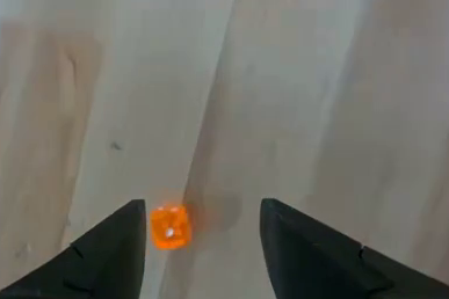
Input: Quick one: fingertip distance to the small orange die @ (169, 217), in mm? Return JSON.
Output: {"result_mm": 36}
